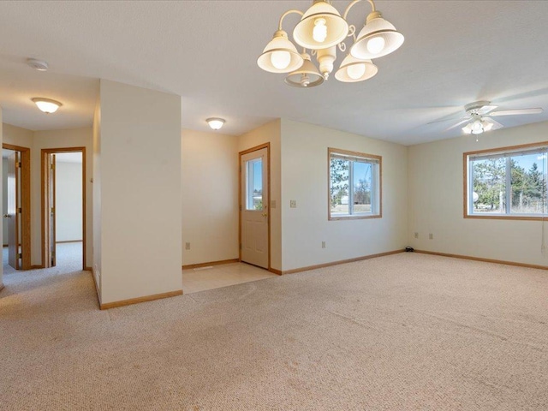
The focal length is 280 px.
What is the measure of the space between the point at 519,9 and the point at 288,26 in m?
1.65

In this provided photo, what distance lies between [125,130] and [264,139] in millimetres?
2320

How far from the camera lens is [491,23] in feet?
7.01

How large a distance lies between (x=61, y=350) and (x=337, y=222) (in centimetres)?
431

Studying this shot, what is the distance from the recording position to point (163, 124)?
3439 millimetres

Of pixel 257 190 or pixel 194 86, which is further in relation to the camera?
pixel 257 190

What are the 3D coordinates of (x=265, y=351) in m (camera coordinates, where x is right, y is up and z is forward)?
(-0.07, -1.13, 2.15)

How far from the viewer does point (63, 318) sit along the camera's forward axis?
2791 millimetres

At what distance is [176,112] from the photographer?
11.6 ft

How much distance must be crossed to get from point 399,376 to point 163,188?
302 cm

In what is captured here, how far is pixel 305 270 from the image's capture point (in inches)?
187

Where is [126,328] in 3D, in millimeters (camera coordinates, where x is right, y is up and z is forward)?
(-1363, -1134, 2566)

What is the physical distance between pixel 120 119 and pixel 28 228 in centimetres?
358

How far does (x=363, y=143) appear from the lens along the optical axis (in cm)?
580

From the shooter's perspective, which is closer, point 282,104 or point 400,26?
point 400,26

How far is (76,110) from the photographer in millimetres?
4059

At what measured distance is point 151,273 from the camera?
3338mm

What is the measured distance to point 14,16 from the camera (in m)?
2.03

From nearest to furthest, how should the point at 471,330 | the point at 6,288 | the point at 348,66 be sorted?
the point at 348,66, the point at 471,330, the point at 6,288

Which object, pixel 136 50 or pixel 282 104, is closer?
pixel 136 50

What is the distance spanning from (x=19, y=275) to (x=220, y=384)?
188 inches

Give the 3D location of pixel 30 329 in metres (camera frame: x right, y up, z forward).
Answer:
(-2.24, -1.14, 2.56)

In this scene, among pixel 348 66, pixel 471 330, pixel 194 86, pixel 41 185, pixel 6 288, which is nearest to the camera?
pixel 348 66
